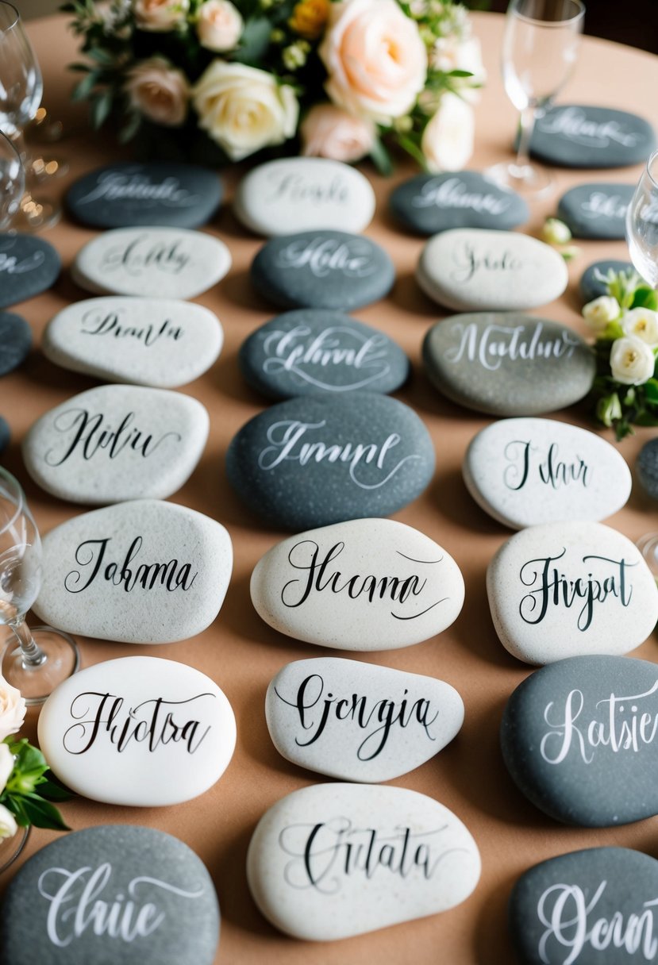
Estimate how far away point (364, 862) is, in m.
0.392
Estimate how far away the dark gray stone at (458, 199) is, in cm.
60.3
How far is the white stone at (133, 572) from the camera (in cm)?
45.5
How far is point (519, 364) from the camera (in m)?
0.523
